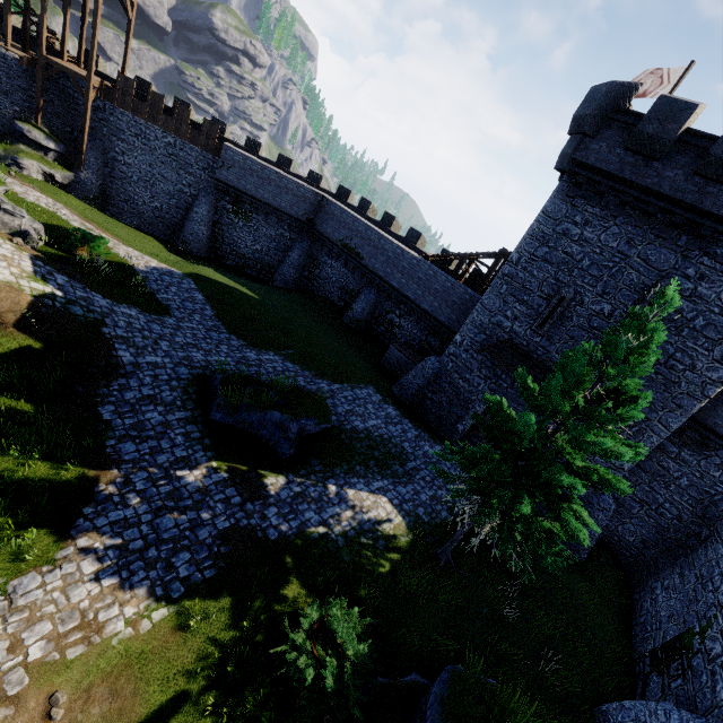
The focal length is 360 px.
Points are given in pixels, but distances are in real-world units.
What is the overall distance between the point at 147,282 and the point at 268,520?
1452cm

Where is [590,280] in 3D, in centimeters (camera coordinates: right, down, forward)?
(1007, -355, 1591)

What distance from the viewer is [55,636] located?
7.03m

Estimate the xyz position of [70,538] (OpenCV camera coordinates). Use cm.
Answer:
(-683, 415, 848)

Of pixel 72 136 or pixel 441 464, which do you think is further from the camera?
pixel 72 136

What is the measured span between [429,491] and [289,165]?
29.4m

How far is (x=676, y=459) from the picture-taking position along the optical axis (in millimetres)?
16906

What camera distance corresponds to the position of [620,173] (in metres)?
14.5

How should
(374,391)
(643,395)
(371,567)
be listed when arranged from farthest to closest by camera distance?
(374,391) > (371,567) > (643,395)

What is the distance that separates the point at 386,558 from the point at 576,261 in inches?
578

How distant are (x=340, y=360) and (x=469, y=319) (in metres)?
7.70

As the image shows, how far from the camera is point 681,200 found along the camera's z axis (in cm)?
1349

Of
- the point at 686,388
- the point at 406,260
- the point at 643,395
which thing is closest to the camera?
the point at 643,395

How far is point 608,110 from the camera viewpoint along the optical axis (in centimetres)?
1452

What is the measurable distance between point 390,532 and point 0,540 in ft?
34.3

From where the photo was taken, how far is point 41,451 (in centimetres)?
956

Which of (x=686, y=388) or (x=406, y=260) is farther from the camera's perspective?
(x=406, y=260)

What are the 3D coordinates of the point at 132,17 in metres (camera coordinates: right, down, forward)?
(-16.35, -24.59, 25.84)

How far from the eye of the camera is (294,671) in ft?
25.2

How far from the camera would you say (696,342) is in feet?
45.9

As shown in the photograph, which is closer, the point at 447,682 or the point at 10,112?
the point at 447,682

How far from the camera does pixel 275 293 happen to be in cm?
2686

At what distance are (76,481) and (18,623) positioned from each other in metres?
3.33
